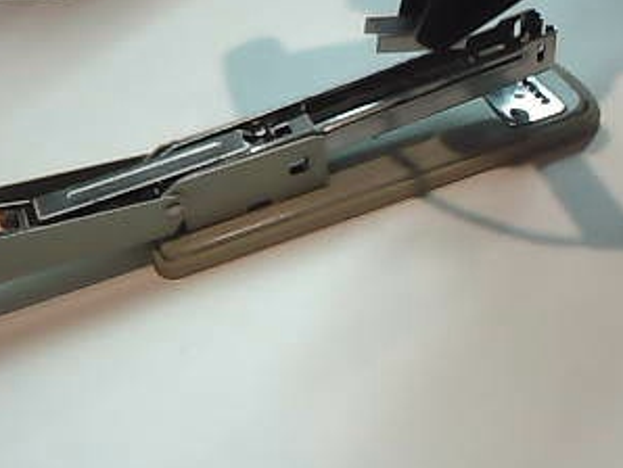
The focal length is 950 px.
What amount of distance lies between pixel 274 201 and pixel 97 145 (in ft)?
0.253

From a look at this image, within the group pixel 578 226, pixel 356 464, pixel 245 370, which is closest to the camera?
pixel 356 464

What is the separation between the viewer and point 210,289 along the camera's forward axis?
0.286 meters

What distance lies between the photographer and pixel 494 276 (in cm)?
28.2

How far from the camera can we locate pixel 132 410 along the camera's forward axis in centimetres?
25.9

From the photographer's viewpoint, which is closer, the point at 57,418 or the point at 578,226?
the point at 57,418

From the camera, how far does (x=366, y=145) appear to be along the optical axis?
308mm

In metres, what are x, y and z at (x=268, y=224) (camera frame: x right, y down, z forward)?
(-0.013, -0.003, 0.294)

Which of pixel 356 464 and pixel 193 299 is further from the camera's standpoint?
pixel 193 299

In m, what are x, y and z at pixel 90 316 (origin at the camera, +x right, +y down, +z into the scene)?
(-0.065, 0.024, 0.282)

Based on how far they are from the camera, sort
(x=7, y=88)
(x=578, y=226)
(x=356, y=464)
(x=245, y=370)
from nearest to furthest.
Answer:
(x=356, y=464) → (x=245, y=370) → (x=578, y=226) → (x=7, y=88)

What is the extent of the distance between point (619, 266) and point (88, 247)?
0.158 metres

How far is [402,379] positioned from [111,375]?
8.1 centimetres

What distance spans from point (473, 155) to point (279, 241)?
0.228 ft

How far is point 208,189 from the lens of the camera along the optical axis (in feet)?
0.932

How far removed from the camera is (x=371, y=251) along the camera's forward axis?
29.2 cm

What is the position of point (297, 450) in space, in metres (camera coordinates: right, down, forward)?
(-0.004, 0.056, 0.247)

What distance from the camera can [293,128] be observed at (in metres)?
0.288

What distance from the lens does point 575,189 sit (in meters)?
0.305

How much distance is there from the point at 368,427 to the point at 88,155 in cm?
14.6

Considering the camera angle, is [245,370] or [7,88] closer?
[245,370]

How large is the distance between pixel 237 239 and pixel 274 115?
0.040 m

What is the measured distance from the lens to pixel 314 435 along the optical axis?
24.9 centimetres
